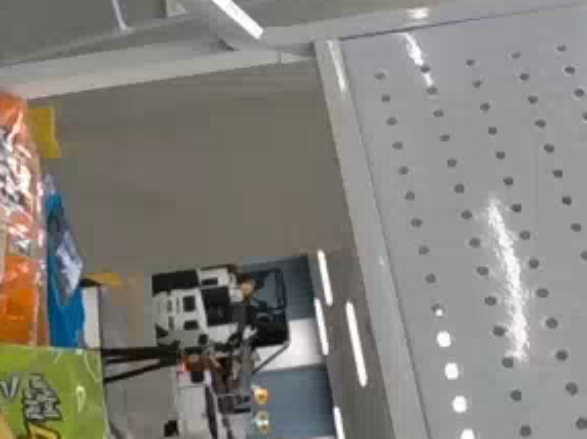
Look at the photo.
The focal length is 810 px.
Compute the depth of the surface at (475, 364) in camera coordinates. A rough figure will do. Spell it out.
three hundred eighty-four millimetres
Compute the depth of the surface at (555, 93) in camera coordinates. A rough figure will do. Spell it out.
four hundred sixty-six millimetres
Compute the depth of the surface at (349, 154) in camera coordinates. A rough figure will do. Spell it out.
four hundred forty-four millimetres
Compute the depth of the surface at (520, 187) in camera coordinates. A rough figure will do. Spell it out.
four hundred thirty-four millimetres
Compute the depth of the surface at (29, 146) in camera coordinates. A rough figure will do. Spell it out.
four hundred eighty-one millimetres
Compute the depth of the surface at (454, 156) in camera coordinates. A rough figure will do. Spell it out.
four hundred forty-four millimetres
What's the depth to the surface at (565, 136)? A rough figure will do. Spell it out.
four hundred fifty-one millimetres
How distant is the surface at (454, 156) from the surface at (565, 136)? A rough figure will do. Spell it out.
fifty-nine millimetres
